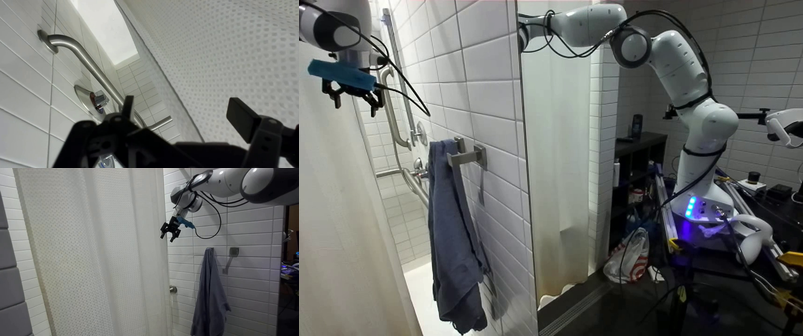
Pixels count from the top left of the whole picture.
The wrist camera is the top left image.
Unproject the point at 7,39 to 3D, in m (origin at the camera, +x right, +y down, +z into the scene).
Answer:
(-0.303, -0.096, 0.367)

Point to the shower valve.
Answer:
(93, 100)

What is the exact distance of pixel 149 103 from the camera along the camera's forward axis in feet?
4.362

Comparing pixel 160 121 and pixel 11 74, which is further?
pixel 160 121

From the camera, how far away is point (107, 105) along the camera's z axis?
82.5cm

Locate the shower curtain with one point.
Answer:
(222, 58)

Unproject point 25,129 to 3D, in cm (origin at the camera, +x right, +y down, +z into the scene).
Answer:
(-21.5, 7.9, 29.7)

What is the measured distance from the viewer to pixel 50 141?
1.122 feet

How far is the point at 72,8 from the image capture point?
117.4cm

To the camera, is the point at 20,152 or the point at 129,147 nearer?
the point at 129,147

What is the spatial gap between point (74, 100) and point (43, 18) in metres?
0.323

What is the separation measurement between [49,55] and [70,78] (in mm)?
97

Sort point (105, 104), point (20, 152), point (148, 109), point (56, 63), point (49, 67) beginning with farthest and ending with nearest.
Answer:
point (148, 109), point (105, 104), point (56, 63), point (49, 67), point (20, 152)

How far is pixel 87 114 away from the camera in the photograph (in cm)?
56.7

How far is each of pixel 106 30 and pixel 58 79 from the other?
43.52 inches

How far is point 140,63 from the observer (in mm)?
1671

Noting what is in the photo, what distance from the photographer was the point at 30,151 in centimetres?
28.6

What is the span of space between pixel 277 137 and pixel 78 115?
0.496m

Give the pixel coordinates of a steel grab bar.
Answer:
(92, 67)

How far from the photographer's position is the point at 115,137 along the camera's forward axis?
11.0 centimetres
